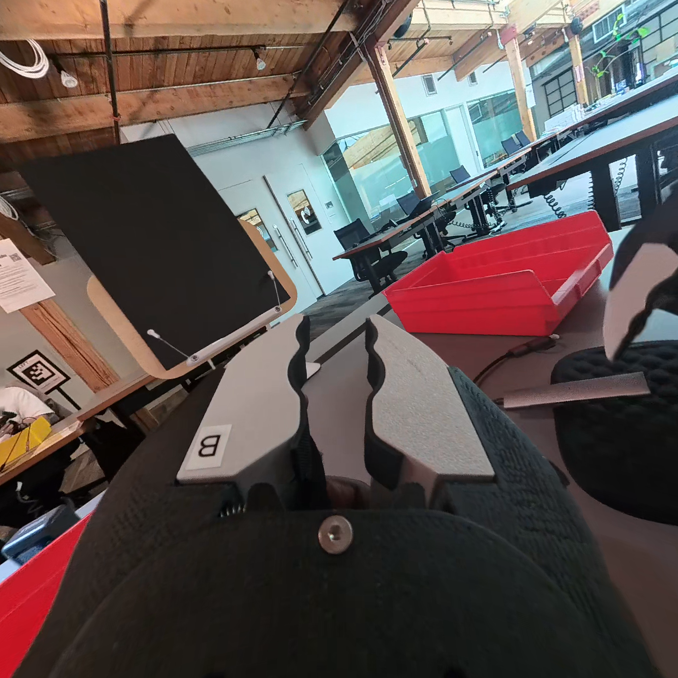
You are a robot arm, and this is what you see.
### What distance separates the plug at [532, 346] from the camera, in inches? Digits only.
14.5

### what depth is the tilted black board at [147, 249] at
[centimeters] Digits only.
54.4

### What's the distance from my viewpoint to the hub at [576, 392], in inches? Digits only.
9.8

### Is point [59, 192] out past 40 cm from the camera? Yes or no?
yes

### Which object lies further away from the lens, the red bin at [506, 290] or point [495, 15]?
point [495, 15]

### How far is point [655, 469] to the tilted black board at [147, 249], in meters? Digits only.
0.723

